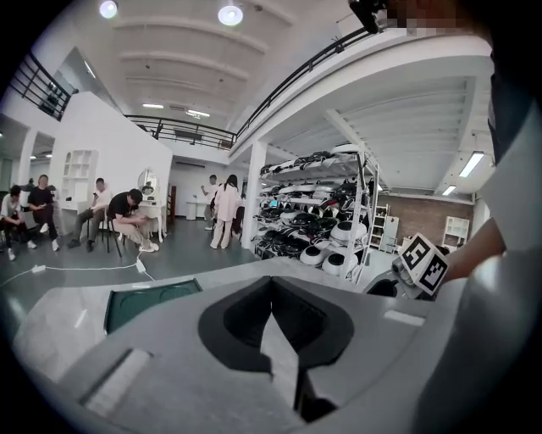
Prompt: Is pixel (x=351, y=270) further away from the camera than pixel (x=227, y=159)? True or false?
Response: false

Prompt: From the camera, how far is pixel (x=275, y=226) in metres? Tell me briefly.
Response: Depth: 1.99 meters.

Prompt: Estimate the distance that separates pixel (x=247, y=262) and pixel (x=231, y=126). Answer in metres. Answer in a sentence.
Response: I get 7.14 meters.

